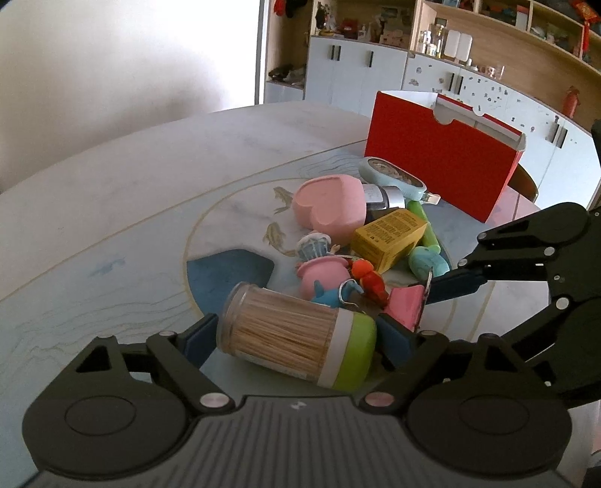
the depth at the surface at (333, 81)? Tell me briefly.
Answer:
The surface at (333, 81) appears at a camera distance of 217.1 centimetres.
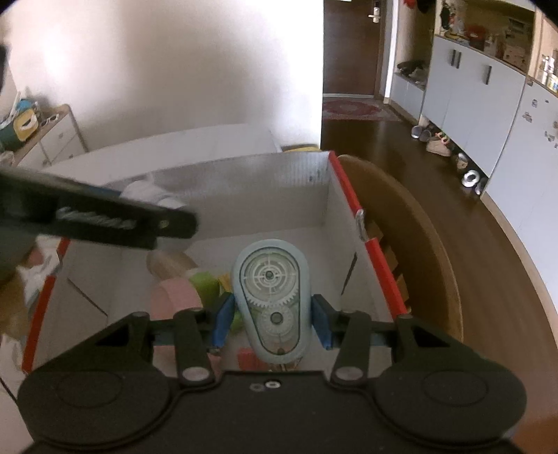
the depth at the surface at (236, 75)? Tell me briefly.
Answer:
The surface at (236, 75) appears at a camera distance of 81.5 centimetres.
